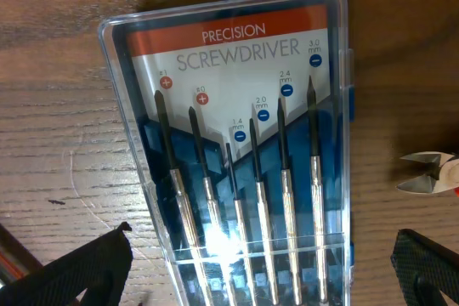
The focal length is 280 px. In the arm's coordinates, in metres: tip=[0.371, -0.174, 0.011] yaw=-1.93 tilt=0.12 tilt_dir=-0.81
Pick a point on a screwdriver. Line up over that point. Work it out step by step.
Screwdriver: at (183, 202)
Where the gripper would land: (257, 225)
Offset right in the picture ≈ -0.029 m
Offset up in the picture ≈ 0.010 m
Picture right, in the arm's axes = (cos(yaw), sin(yaw)) = (cos(-1.93), sin(-1.93)) = (-0.352, -0.936)
Picture up, in the arm's axes = (-sin(yaw), cos(yaw)) = (0.936, -0.352)
Move = offset right * picture right + offset up * picture up = -0.029 * (-0.352, -0.936) + 0.010 * (0.936, -0.352) = (0.020, 0.024) m
New position = tip + move = (0.371, -0.174) + (0.020, 0.024) = (0.391, -0.150) m
Distance to move = sqrt(0.020^2 + 0.024^2) = 0.031 m
Lined up before moving (within 0.02 m)? 0.031 >= 0.02, so no
